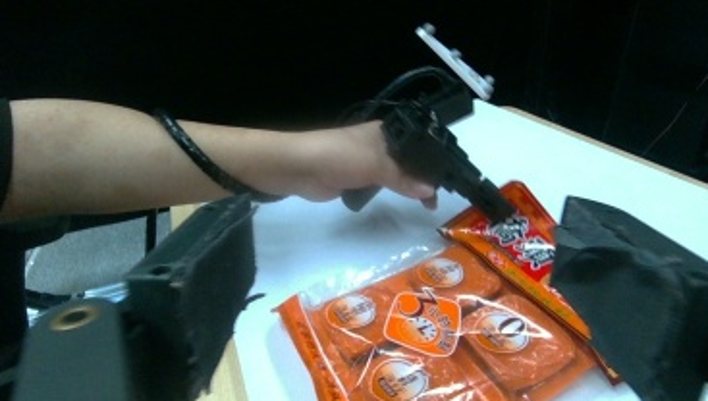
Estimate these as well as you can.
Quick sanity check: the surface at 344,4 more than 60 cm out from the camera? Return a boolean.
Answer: True
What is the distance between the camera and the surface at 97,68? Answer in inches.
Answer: About 42.0 in from the camera.
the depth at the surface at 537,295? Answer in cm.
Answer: 31.0 cm.
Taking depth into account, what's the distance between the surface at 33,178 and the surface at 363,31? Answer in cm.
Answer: Somewhere around 112.6 cm.
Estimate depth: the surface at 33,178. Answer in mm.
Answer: Its depth is about 310 mm.
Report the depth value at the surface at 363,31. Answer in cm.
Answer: Close to 128.3 cm.
